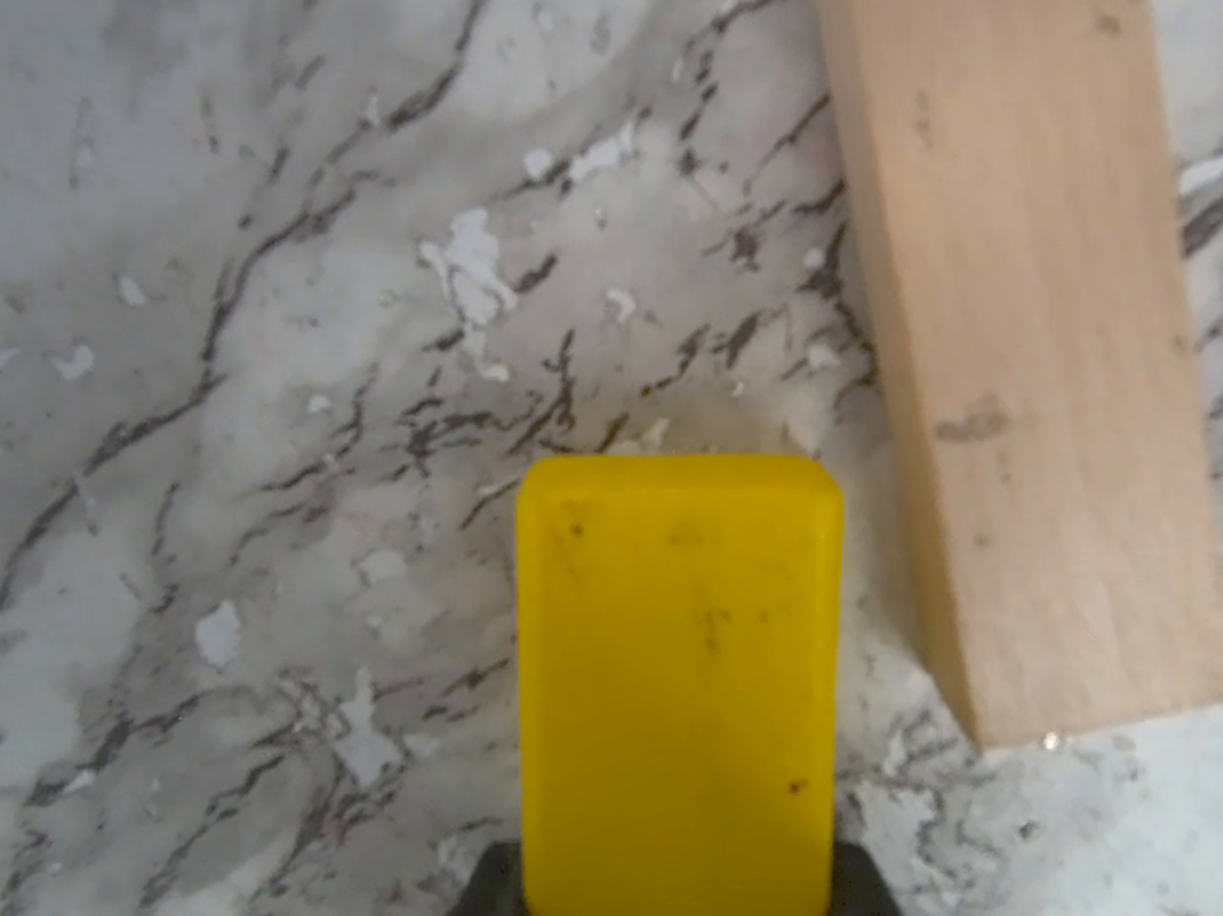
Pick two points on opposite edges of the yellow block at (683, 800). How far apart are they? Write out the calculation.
Physical size ≈ 2.6 cm
Opposite edges: (523, 800), (831, 800)
Apparent size = 831 − 523 = 308 px
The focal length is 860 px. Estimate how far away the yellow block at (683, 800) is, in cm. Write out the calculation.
Depth = focal length × physical size / apparent size = 860 × 2.6 / 308 = 7.3 cm
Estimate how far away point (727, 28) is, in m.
0.086
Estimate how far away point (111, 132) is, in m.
0.089
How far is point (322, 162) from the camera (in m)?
0.089
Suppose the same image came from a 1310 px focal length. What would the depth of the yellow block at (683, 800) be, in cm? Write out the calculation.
Depth = focal length × physical size / apparent size = 1310 × 2.6 / 308 = 11.1 cm
